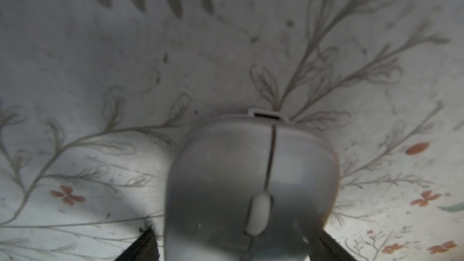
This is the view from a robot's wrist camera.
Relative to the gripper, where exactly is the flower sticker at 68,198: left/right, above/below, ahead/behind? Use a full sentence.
Your fingertips get to the flower sticker at 68,198 if you move the hand 7.1 centimetres to the left, 3.2 centimetres up and 0.5 centimetres back.
